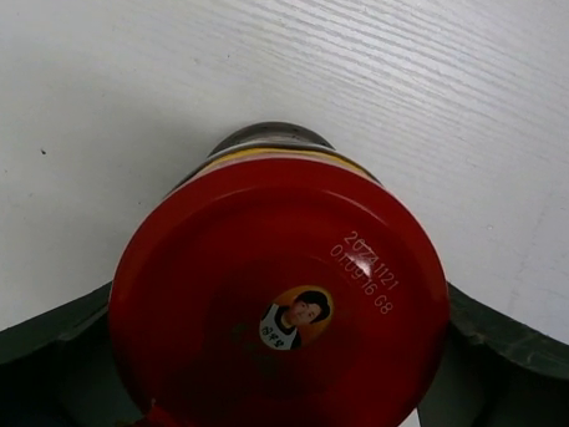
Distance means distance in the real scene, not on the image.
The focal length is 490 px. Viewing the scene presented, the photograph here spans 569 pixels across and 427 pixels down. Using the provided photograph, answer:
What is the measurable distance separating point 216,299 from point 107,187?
147mm

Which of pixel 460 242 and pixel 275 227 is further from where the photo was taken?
pixel 460 242

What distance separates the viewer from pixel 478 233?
23.1cm

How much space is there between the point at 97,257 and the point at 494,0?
21.0 cm

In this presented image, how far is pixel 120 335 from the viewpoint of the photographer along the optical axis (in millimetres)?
93

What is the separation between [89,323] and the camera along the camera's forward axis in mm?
96

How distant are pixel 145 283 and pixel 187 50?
143mm

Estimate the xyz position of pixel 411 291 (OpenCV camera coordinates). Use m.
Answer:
(0.024, 0.015, 0.092)

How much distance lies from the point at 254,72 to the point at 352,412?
153 millimetres

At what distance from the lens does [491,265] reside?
0.771 feet

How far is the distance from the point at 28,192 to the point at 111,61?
6.9cm

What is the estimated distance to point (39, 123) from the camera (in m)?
0.213

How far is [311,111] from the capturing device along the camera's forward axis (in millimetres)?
215

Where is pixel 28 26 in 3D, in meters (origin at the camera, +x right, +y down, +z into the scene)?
(-0.106, -0.077, 0.204)

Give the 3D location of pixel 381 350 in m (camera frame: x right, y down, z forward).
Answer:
(0.019, 0.027, 0.095)

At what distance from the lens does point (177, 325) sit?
3.62 inches

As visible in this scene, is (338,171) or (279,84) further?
(279,84)

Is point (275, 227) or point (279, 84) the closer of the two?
point (275, 227)

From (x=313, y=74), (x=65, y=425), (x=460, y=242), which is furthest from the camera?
(x=460, y=242)

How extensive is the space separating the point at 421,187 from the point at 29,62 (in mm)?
179

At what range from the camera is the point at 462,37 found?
0.210 m

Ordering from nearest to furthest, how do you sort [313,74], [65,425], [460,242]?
[65,425] < [313,74] < [460,242]

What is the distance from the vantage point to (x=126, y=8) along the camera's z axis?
20.3 centimetres
